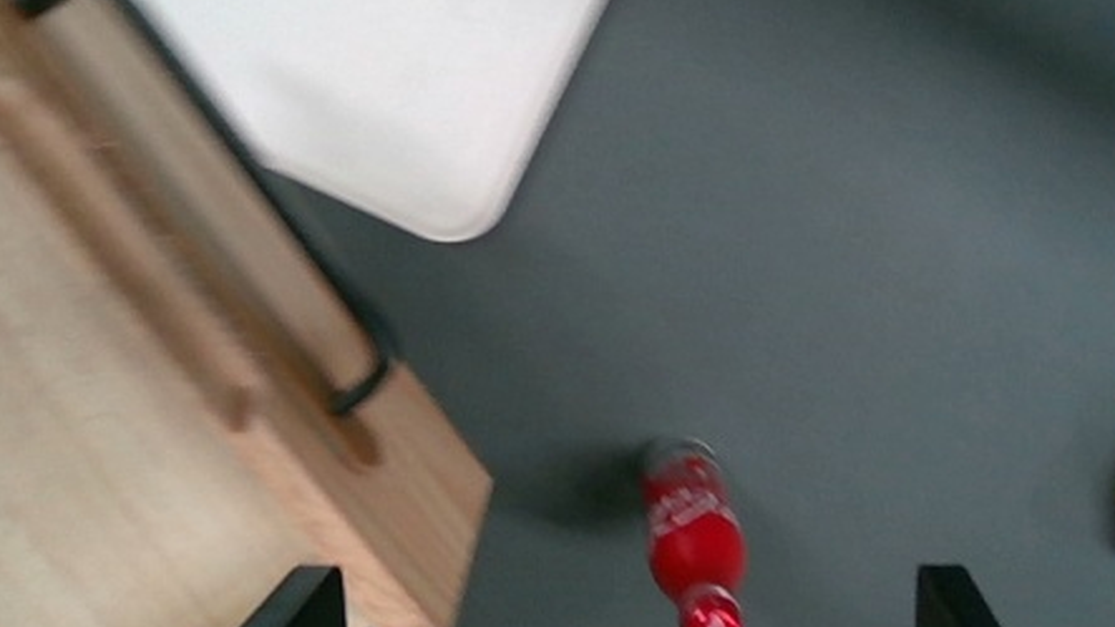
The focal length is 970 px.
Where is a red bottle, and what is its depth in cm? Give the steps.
Position in the image: (695, 535)
Endpoints: (649, 553), (744, 546)
Apparent size = sqrt((744 - 649)^2 + (553 - 546)^2) = 95 px
Real size ≈ 5.0 cm
Depth = focal length * real size / apparent size = 970 * 5.0 / 95 = 51.1 cm
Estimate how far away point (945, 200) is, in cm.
61.2
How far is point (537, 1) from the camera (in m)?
0.57
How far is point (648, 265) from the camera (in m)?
0.60
